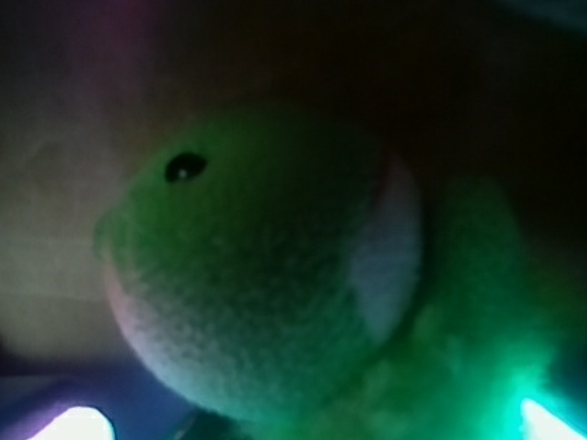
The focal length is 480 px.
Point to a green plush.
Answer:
(273,276)

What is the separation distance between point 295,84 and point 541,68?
0.033 meters

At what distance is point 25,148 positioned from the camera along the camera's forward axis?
7.2 cm

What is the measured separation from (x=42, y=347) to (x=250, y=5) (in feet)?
0.205

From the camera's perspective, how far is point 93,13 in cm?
6.6

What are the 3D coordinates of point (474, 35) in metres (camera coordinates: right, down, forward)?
(0.024, -0.025, 0.065)

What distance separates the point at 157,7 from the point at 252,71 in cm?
1.5

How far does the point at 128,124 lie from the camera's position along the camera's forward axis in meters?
0.070

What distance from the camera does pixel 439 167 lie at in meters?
0.068

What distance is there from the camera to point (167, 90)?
6.8 cm

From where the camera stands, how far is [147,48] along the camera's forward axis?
6.7 centimetres

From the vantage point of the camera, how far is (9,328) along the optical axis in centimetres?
7.6

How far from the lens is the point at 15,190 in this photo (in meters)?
0.073

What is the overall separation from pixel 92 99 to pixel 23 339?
0.041m

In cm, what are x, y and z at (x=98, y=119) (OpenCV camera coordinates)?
(-2.9, -1.5, 7.0)
